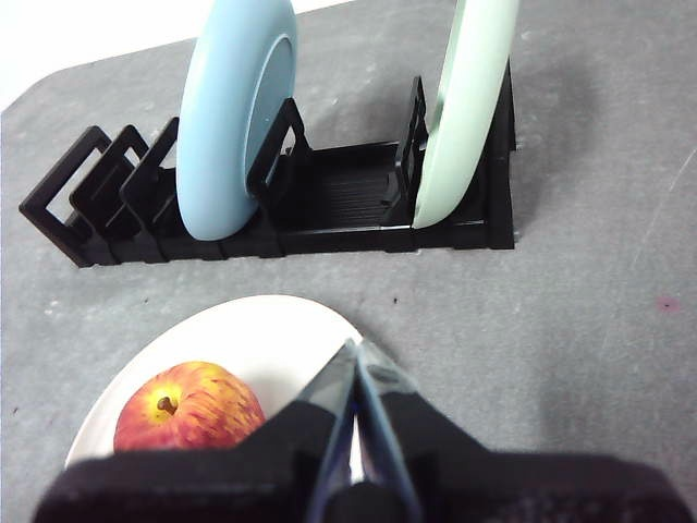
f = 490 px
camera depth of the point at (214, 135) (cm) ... 28.2
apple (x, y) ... (186, 410)
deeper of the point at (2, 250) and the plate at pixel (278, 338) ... point at (2, 250)
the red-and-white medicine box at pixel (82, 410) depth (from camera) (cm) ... Not found.
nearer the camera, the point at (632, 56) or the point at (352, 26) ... point at (632, 56)
